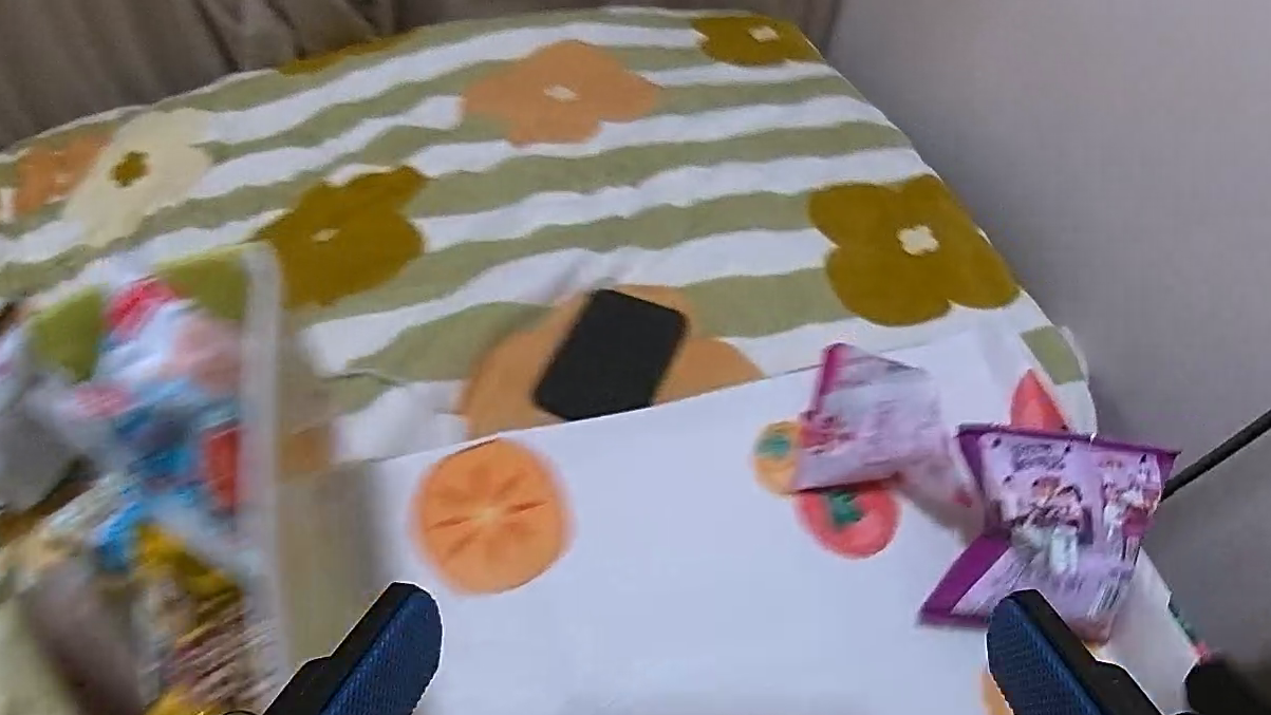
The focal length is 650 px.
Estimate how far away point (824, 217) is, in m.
0.786
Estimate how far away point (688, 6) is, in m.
1.174
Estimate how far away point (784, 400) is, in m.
0.408
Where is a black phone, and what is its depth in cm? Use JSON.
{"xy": [620, 344], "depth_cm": 62.5}
